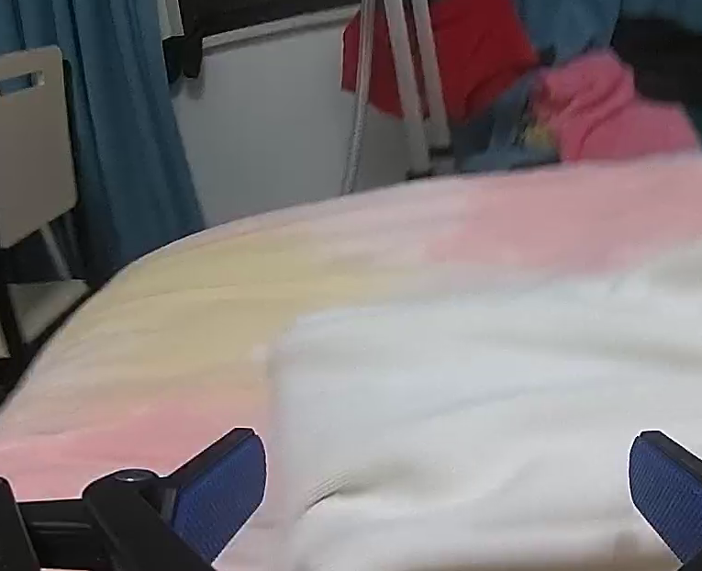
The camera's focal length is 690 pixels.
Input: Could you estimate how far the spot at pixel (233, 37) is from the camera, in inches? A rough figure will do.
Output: about 71 inches
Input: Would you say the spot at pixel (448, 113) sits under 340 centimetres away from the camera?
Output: yes
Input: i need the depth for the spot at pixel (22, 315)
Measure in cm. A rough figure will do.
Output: about 146 centimetres
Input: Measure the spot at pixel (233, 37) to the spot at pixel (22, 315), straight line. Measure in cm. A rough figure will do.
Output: about 92 centimetres
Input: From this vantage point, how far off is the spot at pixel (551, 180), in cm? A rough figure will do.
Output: about 66 centimetres
